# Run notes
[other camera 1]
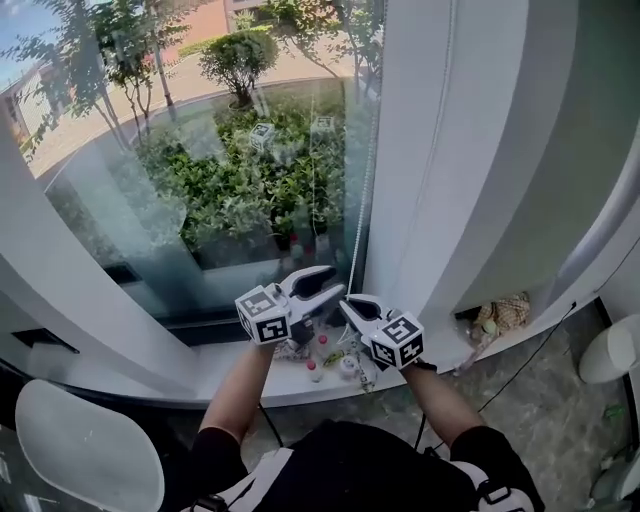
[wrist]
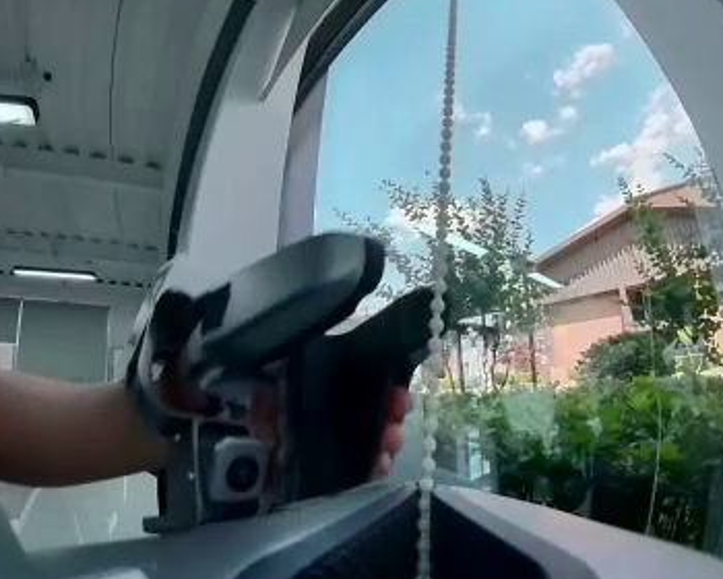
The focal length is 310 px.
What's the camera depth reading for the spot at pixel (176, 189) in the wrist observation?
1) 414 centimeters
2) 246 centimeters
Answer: 2
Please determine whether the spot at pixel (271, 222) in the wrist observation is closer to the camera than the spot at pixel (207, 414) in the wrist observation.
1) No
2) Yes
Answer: 1
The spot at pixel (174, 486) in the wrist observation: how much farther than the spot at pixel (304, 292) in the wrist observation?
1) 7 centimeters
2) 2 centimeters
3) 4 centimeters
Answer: 3
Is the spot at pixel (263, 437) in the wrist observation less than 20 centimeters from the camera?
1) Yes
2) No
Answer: 1
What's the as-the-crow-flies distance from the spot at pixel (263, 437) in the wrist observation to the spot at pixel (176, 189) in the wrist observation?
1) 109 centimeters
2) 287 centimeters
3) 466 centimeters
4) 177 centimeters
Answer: 2
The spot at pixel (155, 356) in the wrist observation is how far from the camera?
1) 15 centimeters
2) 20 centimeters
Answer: 1
